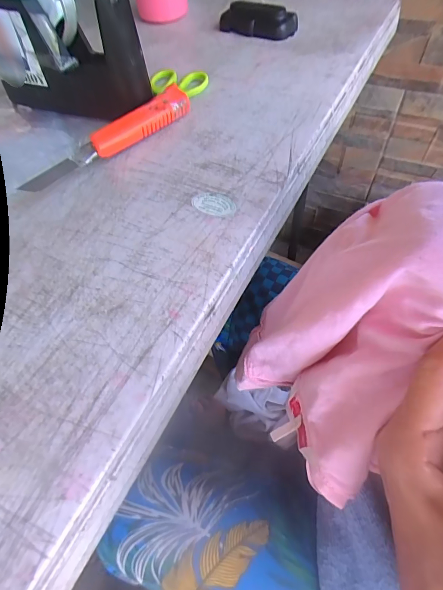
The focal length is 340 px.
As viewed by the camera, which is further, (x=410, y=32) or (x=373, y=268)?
(x=410, y=32)

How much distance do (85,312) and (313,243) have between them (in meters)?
0.970

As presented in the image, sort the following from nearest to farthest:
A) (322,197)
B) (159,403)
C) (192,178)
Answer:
1. (159,403)
2. (192,178)
3. (322,197)

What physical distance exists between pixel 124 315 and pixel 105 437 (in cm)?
8.0

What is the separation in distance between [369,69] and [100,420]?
0.516 m

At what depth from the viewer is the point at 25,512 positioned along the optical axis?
17.5cm

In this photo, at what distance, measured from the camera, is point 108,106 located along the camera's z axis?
1.209ft

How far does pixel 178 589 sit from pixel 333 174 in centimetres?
92.2

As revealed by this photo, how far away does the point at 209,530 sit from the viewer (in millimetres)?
265

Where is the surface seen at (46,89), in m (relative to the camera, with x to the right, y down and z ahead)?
(-0.192, -0.226, 0.370)

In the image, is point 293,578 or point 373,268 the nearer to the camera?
point 373,268

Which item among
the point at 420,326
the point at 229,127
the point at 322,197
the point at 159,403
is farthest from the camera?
the point at 322,197

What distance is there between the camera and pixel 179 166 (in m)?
0.320

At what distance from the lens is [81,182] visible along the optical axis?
0.318 m

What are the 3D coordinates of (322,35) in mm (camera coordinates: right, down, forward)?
(137, -354, 459)

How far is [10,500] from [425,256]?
231 millimetres

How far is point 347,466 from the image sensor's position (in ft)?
0.608

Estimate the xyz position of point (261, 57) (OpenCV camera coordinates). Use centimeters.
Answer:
(5.2, -30.4, 43.2)

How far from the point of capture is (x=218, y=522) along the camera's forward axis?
26.9cm

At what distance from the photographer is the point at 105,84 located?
35.1cm

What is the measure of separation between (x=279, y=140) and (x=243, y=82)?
0.402ft

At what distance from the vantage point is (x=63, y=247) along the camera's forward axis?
27.2 cm

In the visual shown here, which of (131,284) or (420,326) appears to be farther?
(131,284)
